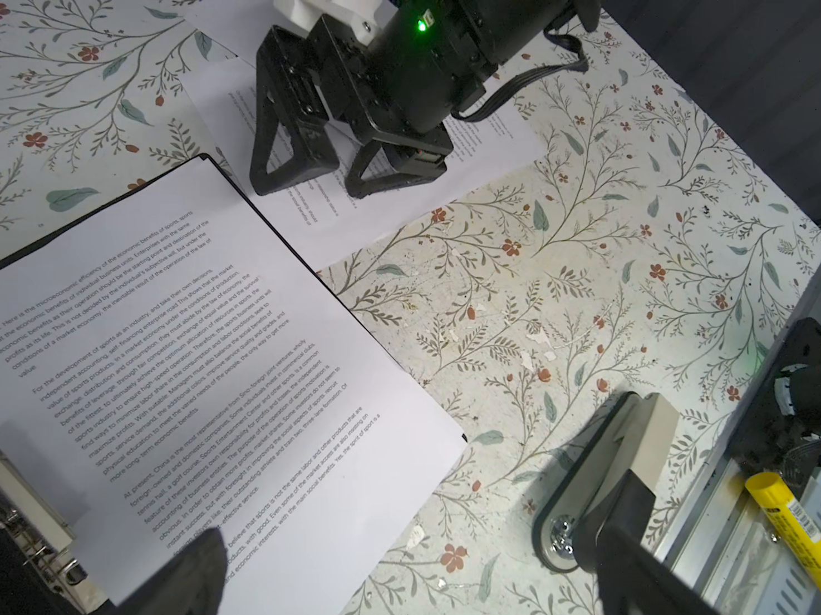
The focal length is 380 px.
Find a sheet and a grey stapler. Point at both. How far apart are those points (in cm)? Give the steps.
Sheet: pixel (162, 367), depth ≈ 25.4 cm
Grey stapler: pixel (604, 492), depth ≈ 26.2 cm
Offset in the image plane ≈ 31.4 cm
Depth offset = 26.2 − 25.4 = 0.8 cm
Straight-line distance = √(offset in the image plane² + depth offset²) = √(31.4² + 0.8²) = 31.4 cm
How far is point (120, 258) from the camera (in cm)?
26.6
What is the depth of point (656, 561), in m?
0.079
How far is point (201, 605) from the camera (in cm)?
8.4
